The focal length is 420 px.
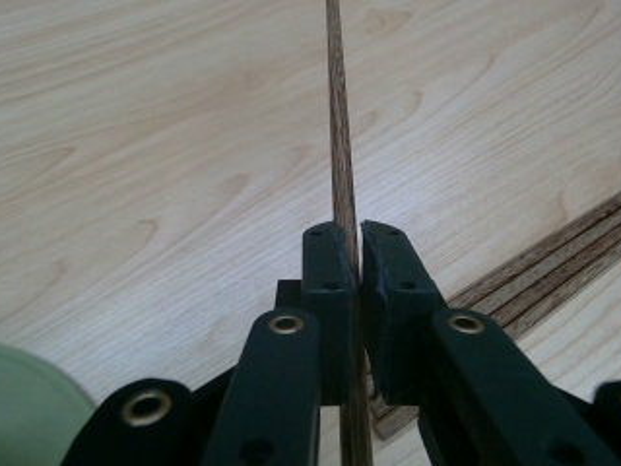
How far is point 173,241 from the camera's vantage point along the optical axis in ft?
0.635

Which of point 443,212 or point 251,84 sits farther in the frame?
point 251,84

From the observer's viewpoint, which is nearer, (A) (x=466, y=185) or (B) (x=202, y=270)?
(B) (x=202, y=270)

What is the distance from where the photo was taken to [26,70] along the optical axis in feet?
0.789

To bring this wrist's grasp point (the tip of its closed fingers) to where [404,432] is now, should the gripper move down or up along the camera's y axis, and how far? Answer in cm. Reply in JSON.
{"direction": "down", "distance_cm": 6.8}

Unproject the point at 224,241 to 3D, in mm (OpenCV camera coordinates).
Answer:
(-40, 4, 195)

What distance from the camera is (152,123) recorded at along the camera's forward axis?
227 mm

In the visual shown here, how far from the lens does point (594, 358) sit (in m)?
0.178

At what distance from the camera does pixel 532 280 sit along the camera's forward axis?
189 mm

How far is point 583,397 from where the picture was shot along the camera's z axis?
0.557ft

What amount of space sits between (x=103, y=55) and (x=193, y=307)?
17.2cm

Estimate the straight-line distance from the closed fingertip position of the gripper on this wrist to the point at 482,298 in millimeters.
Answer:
98

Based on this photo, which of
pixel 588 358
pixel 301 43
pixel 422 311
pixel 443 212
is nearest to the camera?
pixel 422 311

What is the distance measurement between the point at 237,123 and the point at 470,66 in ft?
0.496

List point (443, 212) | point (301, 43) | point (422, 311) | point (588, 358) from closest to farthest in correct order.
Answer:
point (422, 311), point (588, 358), point (443, 212), point (301, 43)

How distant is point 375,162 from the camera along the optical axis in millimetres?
223

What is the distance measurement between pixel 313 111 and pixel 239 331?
13.0cm

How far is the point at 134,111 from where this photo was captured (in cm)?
23.0

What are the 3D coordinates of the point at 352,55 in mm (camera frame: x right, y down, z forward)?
(26, -111, 263)

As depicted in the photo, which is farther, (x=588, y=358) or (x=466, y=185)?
(x=466, y=185)

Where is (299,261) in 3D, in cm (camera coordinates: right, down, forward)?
(-0.5, 1.3, 19.2)

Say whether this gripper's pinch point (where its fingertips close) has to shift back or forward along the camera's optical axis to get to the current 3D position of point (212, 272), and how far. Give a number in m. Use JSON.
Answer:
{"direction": "forward", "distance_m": 0.074}

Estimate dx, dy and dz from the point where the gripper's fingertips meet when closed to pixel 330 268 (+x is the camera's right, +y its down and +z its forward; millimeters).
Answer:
(-5, 0, -27)

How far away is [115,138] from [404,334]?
7.78 inches

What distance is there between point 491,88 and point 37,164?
0.843 ft

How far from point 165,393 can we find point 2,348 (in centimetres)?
14.4

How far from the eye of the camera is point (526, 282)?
188mm
